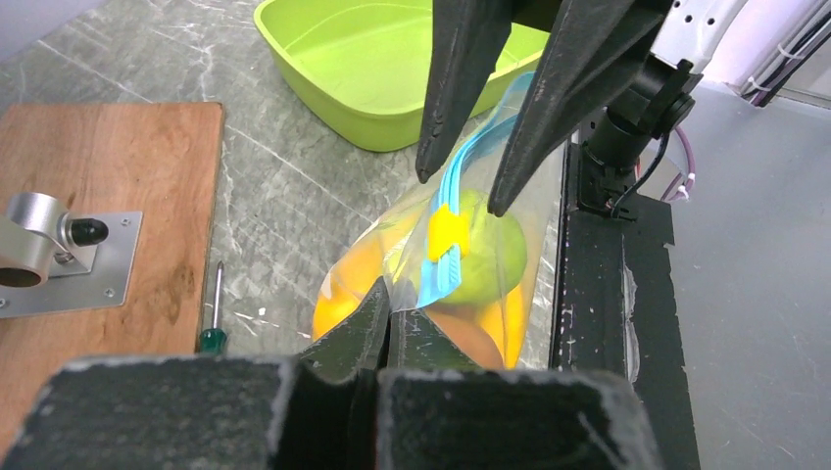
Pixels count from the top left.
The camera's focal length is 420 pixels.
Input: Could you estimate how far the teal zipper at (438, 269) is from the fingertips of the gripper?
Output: Approx. 2.7cm.
